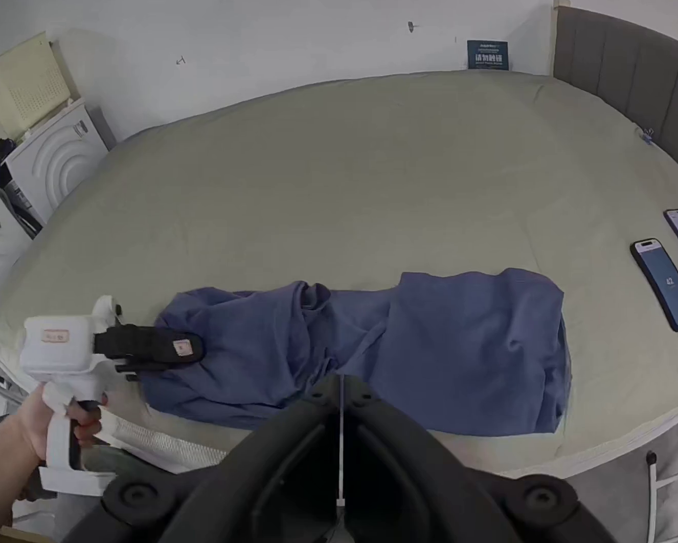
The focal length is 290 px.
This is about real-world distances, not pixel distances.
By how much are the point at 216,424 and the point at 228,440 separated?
2.3 centimetres

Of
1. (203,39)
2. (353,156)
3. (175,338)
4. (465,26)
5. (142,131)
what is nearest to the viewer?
(175,338)

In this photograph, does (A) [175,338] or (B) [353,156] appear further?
(B) [353,156]

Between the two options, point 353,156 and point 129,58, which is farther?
point 129,58

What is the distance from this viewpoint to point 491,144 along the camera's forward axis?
479 millimetres

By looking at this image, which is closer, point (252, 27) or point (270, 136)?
point (270, 136)

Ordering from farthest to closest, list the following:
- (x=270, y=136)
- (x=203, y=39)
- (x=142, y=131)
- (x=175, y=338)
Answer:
(x=142, y=131) → (x=203, y=39) → (x=270, y=136) → (x=175, y=338)

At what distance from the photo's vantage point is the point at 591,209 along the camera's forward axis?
0.332 metres

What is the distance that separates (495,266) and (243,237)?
0.360 meters

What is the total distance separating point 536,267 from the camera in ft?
0.998

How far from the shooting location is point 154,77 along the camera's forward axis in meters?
0.973

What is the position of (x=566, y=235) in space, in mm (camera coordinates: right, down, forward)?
(314, -44, 319)

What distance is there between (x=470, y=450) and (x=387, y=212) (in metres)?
0.320

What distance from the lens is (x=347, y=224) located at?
40.8 centimetres

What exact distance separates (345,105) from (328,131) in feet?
0.619

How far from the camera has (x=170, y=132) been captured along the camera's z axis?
993 millimetres

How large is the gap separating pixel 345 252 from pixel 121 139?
166.9 centimetres

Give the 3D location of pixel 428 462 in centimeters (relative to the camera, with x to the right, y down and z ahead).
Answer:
(2.1, 4.6, 5.8)

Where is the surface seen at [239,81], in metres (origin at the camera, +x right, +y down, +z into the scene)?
(-0.432, -0.800, 1.012)

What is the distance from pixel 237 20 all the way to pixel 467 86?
905mm

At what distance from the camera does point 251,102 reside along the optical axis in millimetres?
1008

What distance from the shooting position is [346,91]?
0.838 metres

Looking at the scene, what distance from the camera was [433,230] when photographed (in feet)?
1.222
